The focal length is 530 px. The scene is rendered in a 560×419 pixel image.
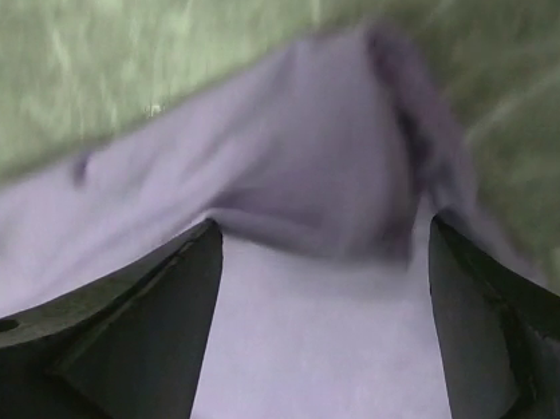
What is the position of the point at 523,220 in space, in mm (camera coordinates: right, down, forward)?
(66, 3, 137)

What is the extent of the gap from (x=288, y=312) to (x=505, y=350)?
4.55 inches

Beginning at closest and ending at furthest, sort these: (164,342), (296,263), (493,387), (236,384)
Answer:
1. (493,387)
2. (164,342)
3. (296,263)
4. (236,384)

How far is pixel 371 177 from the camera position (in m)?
0.14

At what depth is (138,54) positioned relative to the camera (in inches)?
5.68

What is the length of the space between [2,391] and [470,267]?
79mm

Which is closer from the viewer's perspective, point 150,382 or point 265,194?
point 150,382

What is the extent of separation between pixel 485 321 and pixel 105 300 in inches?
2.48

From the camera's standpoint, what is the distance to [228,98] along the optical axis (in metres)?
0.14

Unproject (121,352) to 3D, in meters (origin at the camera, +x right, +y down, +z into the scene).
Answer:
(-0.024, 0.022, 0.087)

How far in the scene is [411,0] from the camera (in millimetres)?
113

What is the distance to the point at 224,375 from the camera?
0.21m

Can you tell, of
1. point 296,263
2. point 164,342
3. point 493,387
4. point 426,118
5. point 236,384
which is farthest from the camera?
point 236,384

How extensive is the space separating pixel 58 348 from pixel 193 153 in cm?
9.2

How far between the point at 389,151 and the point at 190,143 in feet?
0.19

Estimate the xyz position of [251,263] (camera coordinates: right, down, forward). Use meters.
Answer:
(-0.009, 0.017, 0.175)

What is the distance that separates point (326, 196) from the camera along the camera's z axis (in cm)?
14.8

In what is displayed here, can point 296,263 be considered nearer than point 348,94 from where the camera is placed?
No

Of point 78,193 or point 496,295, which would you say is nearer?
point 496,295

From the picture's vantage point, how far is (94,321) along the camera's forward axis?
82 millimetres

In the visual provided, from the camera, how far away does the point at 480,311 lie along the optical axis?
0.287 ft

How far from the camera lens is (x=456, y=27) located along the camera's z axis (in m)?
0.11

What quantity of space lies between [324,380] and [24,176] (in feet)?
0.42
